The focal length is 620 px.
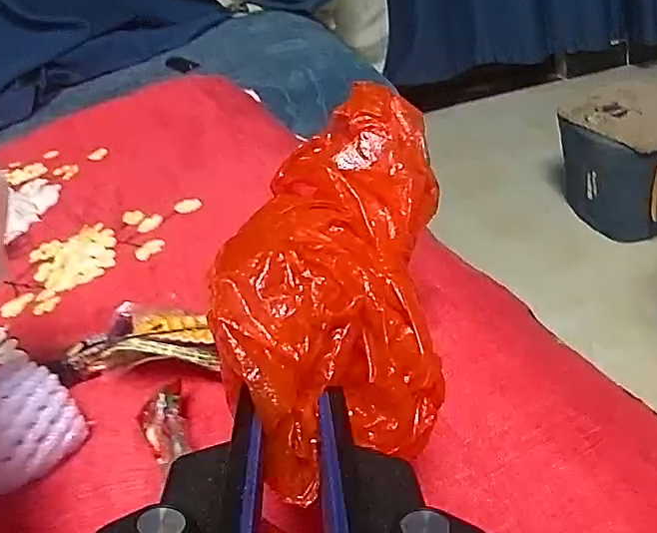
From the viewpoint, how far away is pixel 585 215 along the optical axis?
1.27m

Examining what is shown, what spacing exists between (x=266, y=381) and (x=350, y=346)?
0.02 meters

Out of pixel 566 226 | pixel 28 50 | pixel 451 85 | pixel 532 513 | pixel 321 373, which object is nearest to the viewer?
pixel 321 373

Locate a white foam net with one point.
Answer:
(17, 418)

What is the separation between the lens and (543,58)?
1.89 m

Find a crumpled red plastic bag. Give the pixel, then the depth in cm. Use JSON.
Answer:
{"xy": [336, 288], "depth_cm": 13.6}

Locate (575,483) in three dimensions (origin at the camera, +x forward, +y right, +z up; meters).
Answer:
(0.184, 0.083, -0.072)

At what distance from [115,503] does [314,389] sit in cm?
13.6

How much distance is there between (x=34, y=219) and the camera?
451 millimetres

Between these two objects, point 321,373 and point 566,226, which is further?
point 566,226

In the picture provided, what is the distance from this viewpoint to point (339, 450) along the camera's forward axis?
0.10 m

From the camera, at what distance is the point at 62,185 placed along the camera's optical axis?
49.6 centimetres

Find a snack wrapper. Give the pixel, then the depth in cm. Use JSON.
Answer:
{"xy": [147, 338], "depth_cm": 25.9}

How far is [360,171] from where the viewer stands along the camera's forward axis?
17.7 centimetres

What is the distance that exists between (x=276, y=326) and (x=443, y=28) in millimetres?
1856

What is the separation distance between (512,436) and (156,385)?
0.16 m

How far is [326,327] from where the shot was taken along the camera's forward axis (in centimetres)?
13.1

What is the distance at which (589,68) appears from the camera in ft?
6.44

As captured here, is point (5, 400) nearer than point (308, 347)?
No

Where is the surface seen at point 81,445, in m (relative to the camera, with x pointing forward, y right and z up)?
(0.241, -0.106, -0.078)
